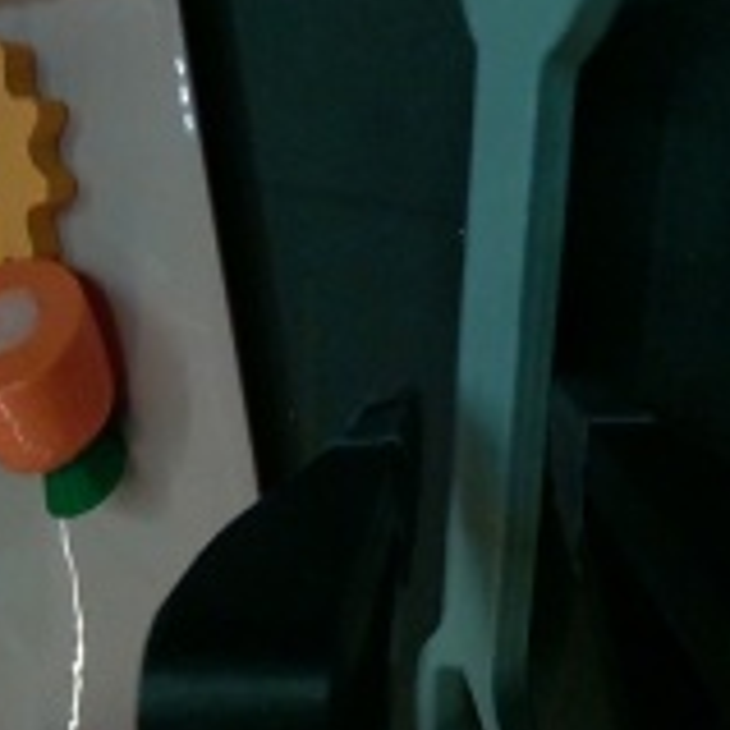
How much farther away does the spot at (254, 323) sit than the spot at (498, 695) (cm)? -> 4
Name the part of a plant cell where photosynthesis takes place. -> Photosynthesis takes place in the chloroplasts.
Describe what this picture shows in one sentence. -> A pale teal wrench-shaped object stands upright in view between two black gripper fingers over a dark background, while yellow, orange and green pieces lie on a glossy grey surface at the left.
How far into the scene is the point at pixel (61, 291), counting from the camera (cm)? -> 18
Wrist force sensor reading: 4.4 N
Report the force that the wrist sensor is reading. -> The wrist sensor is reading a force of 4.4 N.
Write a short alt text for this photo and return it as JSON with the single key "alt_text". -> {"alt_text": "A pale teal wrench-shaped object between two black gripper fingers, with colourful pieces on a grey surface at the left"}
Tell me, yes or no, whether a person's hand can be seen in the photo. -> No, there is no person's hand in the photo.
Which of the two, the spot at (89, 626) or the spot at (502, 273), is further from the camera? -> spot at (89, 626)
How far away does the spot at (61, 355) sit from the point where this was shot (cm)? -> 18
